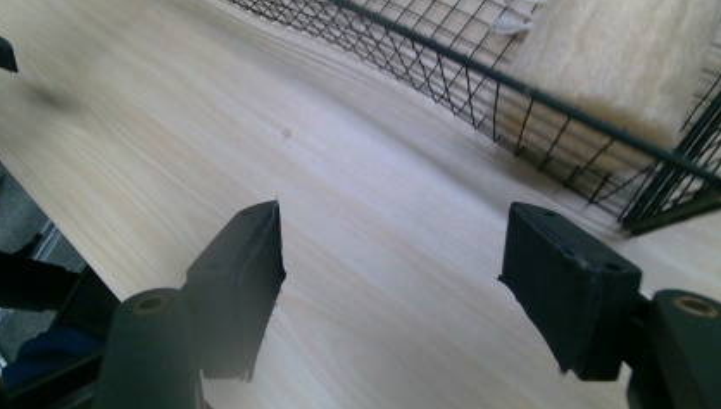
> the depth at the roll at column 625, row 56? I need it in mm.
122 millimeters.
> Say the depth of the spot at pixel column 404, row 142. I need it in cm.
It's roughly 21 centimeters from the lens.
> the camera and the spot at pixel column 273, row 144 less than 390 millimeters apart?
yes
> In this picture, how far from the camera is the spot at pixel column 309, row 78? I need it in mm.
The depth is 235 millimeters.
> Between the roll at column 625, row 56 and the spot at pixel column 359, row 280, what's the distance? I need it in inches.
roughly 6 inches
